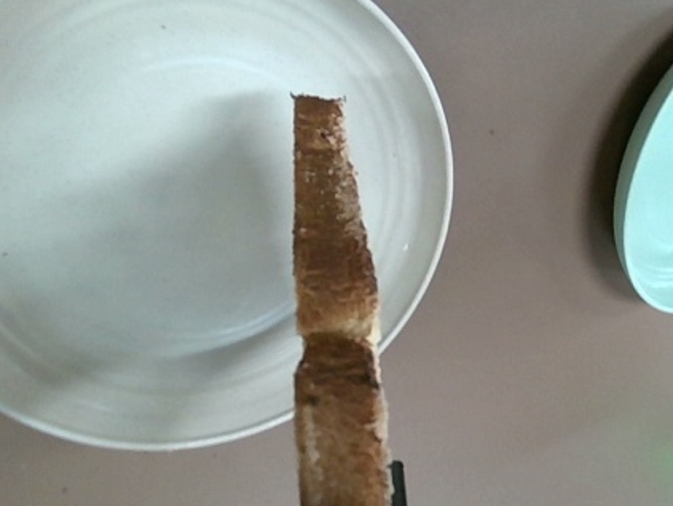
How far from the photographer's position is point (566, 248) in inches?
13.95

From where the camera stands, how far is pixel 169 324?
256 millimetres

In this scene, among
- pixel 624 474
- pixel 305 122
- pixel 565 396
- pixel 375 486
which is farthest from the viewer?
pixel 624 474

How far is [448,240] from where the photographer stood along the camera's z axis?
316 millimetres

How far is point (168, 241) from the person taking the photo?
244 millimetres

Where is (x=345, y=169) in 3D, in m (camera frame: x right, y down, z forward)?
(0.002, -0.020, 0.151)

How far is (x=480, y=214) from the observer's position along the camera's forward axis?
317 mm

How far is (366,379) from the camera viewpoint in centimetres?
11.7

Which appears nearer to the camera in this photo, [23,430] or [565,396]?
[23,430]

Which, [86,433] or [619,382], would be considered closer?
[86,433]

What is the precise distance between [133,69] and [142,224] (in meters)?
0.06

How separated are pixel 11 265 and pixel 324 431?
160mm

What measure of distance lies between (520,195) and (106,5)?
212 millimetres

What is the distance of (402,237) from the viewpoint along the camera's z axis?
28.2 centimetres

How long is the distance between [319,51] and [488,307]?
0.593ft

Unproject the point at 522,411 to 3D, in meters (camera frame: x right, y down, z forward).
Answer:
(0.125, 0.107, 0.404)

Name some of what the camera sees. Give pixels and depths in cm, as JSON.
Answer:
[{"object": "light-brown toast slice", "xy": [332, 280], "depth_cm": 12.7}, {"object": "beige plate", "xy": [93, 193], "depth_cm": 22.9}]

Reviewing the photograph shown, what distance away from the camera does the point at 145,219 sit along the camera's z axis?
238 mm
